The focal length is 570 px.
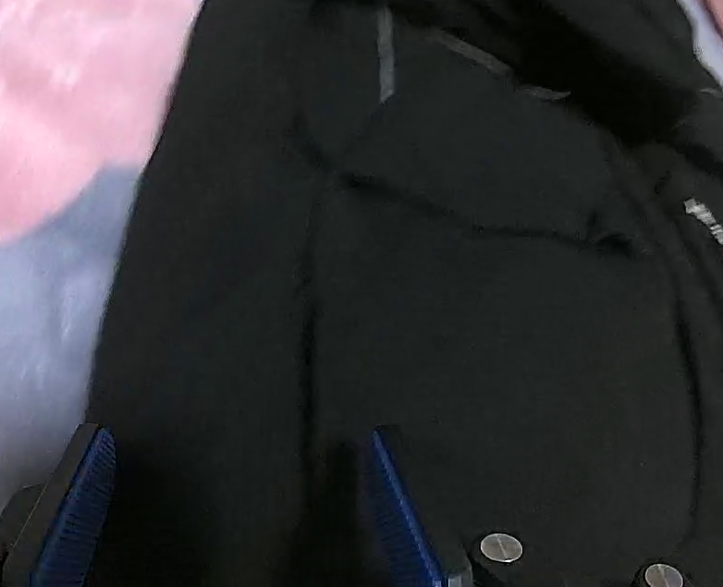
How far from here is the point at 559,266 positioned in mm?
211

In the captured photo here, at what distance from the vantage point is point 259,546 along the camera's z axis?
11.3 centimetres

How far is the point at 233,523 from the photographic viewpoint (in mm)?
114

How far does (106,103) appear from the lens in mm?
169

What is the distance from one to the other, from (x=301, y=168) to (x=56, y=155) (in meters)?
0.075

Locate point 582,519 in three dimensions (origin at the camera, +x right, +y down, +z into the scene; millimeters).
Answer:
(72, 69, 161)

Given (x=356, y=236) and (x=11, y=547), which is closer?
(x=11, y=547)

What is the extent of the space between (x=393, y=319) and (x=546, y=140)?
163 millimetres

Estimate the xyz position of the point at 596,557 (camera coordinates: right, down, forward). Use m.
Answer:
(0.078, 0.081, 0.157)

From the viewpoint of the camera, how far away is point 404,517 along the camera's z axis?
0.088 meters

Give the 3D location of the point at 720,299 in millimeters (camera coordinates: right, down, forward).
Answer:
(209, 4, 282)

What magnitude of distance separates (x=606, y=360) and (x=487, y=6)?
0.191 m

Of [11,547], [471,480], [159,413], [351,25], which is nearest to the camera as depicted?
[11,547]

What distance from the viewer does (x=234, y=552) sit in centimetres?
11.1

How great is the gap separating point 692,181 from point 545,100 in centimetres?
14.3

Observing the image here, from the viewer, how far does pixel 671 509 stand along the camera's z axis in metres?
0.181

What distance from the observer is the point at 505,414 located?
0.164m

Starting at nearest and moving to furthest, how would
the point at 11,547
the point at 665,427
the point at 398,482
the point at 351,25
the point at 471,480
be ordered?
1. the point at 11,547
2. the point at 398,482
3. the point at 471,480
4. the point at 665,427
5. the point at 351,25

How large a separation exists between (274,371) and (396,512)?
0.175ft

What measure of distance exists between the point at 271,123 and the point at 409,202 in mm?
51

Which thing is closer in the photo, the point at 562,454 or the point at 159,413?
the point at 159,413

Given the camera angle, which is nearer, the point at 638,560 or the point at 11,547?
the point at 11,547

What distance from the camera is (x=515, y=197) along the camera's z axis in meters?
0.223
